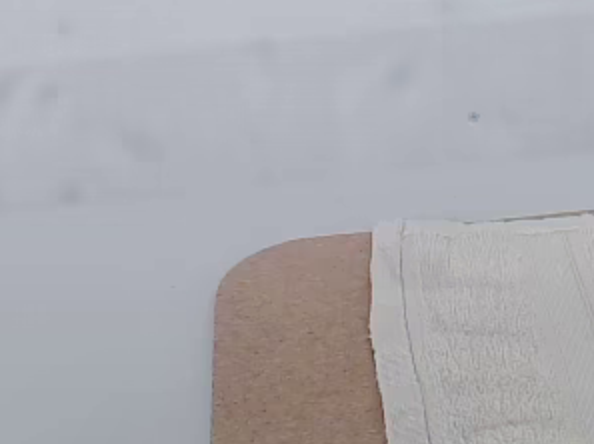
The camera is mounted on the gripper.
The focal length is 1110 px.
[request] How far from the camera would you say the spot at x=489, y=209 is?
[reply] 47.3 cm
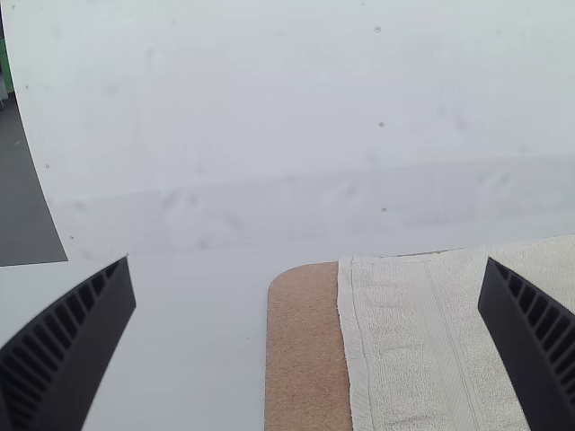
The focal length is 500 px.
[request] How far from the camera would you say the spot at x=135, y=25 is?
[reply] 61.6 cm
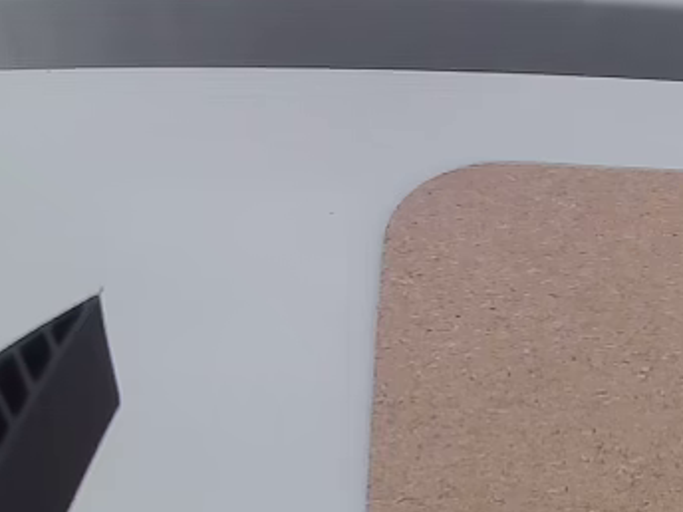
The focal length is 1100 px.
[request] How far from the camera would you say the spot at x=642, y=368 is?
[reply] 33.3 cm
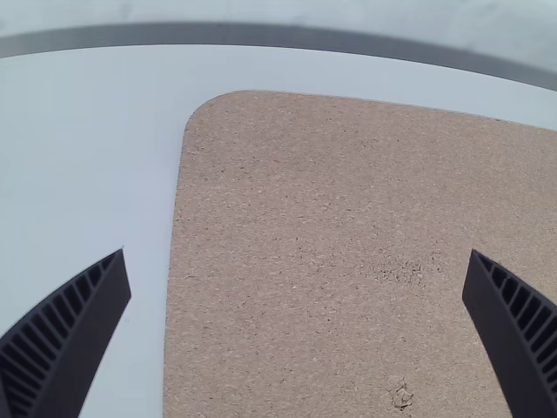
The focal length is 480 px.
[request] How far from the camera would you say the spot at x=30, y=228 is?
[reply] 23.9 cm
